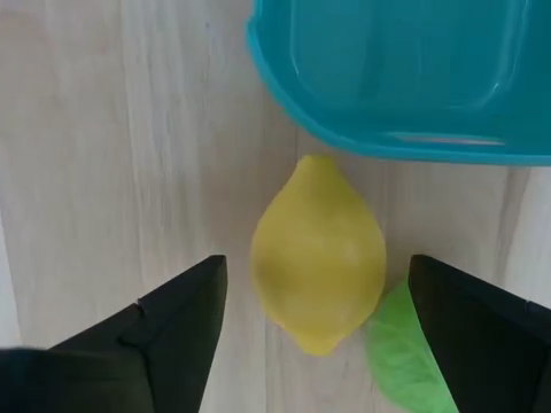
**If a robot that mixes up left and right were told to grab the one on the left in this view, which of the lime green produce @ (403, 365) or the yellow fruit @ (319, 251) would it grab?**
The lime green produce

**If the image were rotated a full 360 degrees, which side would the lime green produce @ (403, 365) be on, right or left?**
Right

